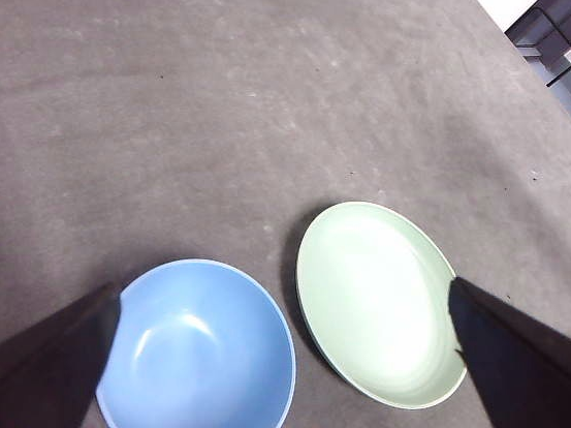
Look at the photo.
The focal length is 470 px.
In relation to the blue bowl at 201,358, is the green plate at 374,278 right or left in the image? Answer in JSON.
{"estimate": "right"}

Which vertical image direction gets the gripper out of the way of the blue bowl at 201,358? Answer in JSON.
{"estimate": "up"}

